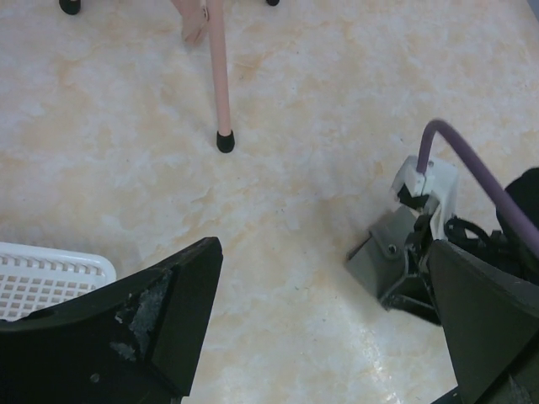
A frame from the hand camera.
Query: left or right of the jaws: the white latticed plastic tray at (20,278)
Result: Going by the photo, left.
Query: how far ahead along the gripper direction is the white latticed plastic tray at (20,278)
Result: About 7.4 centimetres, forward only.
